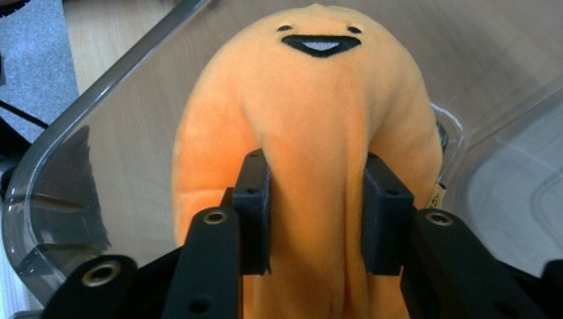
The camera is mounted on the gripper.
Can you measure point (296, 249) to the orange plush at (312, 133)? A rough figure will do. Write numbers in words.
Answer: three centimetres
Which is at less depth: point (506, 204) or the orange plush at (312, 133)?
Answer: the orange plush at (312, 133)
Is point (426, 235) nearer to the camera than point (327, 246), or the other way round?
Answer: point (426, 235)
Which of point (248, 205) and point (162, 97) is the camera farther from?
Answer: point (162, 97)
